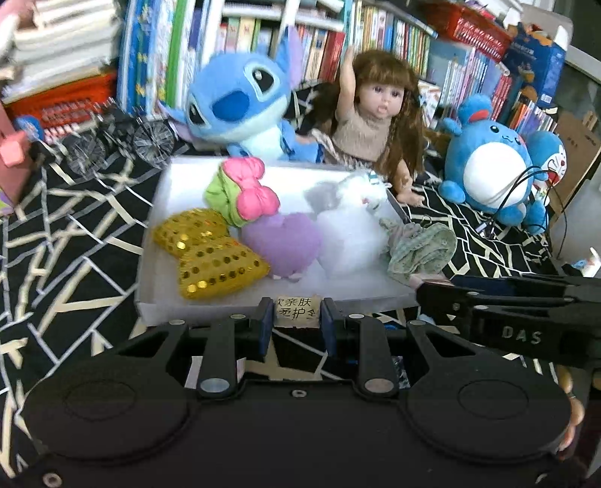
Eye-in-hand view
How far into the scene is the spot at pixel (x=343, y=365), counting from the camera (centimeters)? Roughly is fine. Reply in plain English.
The camera sees the spot at pixel (x=343, y=365) at a depth of 21cm.

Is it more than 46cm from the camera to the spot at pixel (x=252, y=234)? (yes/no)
no

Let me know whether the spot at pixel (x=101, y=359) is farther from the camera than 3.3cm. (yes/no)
yes

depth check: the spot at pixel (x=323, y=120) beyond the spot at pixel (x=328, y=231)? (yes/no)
yes

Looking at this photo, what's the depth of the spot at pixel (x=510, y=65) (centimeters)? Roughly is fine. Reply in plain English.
Relative to the camera, the spot at pixel (x=510, y=65) sits at a depth of 51cm.

